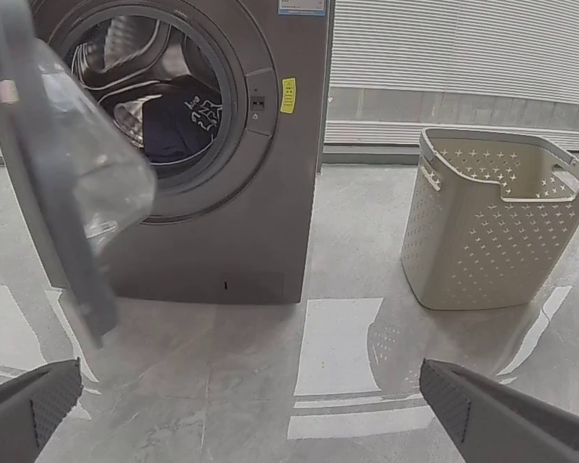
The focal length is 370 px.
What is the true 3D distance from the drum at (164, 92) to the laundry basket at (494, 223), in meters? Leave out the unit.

0.653

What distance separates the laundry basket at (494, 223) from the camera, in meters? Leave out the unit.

0.674

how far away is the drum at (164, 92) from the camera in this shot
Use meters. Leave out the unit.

0.538

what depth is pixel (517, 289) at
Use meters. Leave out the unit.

0.799

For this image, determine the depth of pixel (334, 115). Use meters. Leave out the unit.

1.311

